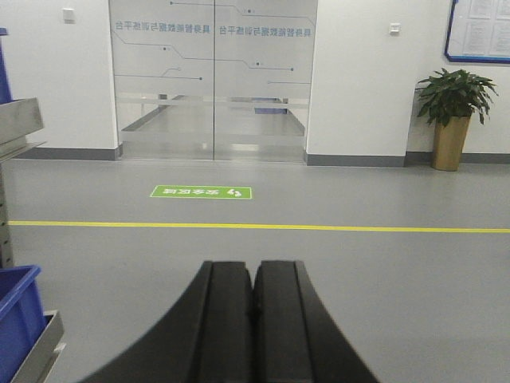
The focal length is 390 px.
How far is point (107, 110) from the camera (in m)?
3.663
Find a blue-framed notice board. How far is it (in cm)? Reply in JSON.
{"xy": [479, 29], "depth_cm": 374.8}
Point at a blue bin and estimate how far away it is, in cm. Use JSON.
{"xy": [21, 317], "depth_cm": 86.5}
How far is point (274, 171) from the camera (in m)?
3.567
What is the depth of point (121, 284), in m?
1.796
